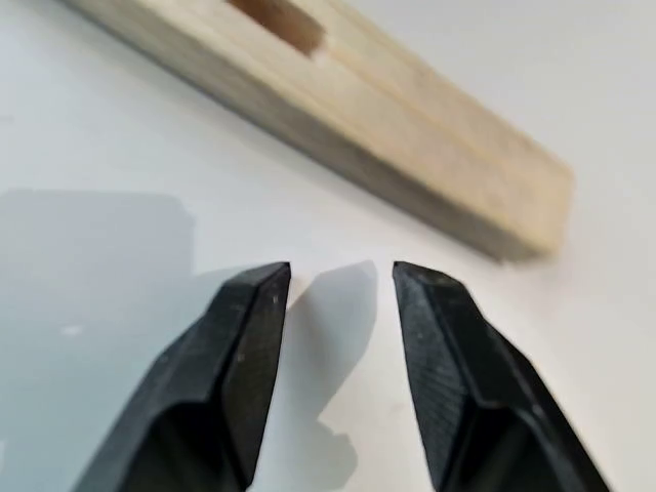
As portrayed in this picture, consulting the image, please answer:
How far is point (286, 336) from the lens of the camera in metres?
0.10

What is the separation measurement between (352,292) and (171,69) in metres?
0.09

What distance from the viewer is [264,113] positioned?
100mm

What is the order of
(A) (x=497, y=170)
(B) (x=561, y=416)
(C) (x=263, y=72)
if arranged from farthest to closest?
(A) (x=497, y=170) > (C) (x=263, y=72) > (B) (x=561, y=416)

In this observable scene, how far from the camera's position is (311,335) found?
10.3cm

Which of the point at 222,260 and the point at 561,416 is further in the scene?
the point at 222,260

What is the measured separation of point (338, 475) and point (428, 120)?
4.62 inches

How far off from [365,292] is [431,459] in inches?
2.14

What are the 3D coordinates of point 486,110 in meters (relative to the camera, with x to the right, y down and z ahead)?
(0.055, -0.055, 0.113)

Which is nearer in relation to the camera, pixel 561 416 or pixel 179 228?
pixel 561 416

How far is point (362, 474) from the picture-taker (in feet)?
0.32

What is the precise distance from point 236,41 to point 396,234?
78 mm

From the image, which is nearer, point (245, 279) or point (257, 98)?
point (245, 279)

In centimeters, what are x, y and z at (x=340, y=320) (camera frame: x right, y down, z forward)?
(0.2, 2.0, 10.6)

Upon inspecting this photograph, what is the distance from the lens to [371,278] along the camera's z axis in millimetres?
112

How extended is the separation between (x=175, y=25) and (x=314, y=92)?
39 mm

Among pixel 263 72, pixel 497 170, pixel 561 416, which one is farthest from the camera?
pixel 497 170

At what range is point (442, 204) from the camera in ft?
0.36

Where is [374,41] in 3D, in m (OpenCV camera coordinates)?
(0.013, -0.070, 0.100)

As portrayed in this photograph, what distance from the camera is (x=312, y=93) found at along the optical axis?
91mm

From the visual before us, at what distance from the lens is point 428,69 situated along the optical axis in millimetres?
106

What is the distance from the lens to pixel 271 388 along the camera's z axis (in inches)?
2.99

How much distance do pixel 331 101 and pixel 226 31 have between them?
0.03 meters
